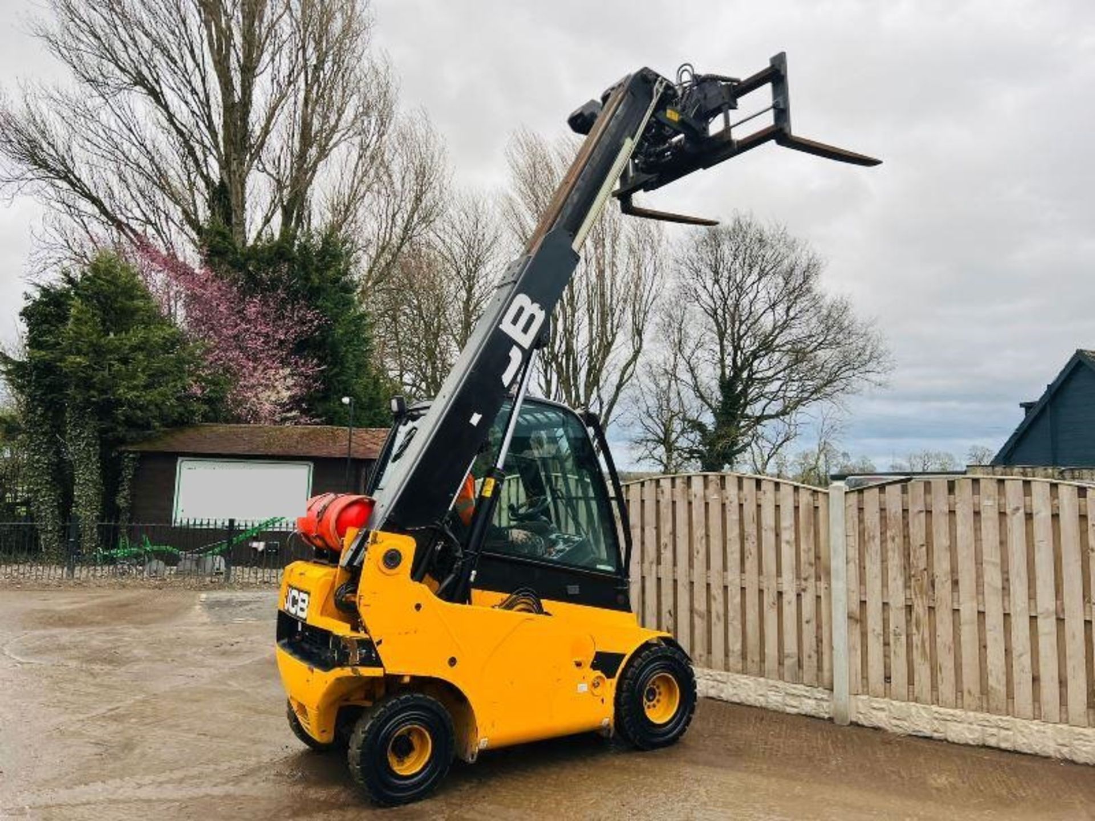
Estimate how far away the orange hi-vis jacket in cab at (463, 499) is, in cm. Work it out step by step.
Opposite edges: (472, 474), (460, 521)
Real span ≈ 29.1 cm
Span in pixels = √((472 − 460)² + (521 − 474)²) = 49 px
Focal length ≈ 740 px
Distance = focal length × real span ÷ span in pixels = 740 × 29.1 ÷ 49 = 439.5 cm
